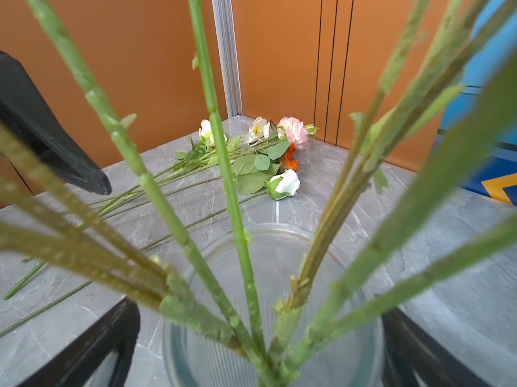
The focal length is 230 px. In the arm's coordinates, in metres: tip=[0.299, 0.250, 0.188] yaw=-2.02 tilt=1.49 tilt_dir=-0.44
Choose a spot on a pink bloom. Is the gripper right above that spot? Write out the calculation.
Pink bloom: pixel (292, 124)
Spot straight below the gripper: below the image
Error right in the image ≈ 0.072 m
Error up in the image ≈ 0.370 m
Image right, in the arm's axes = (cos(yaw), sin(yaw)) = (cos(-2.02), sin(-2.02)) = (-0.434, -0.901)
Image up, in the arm's axes = (-sin(yaw), cos(yaw)) = (0.901, -0.434)
Move = error right * image right + error up * image up = 0.072 * (-0.434, -0.901) + 0.370 * (0.901, -0.434) = (0.302, -0.225) m
New position = tip + move = (0.299, 0.250) + (0.302, -0.225) = (0.601, 0.025) m
Length of the move = sqrt(0.302^2 + (-0.225)^2) = 0.377 m
Lined up (within 0.02 m)? 0.377 >= 0.02, so no
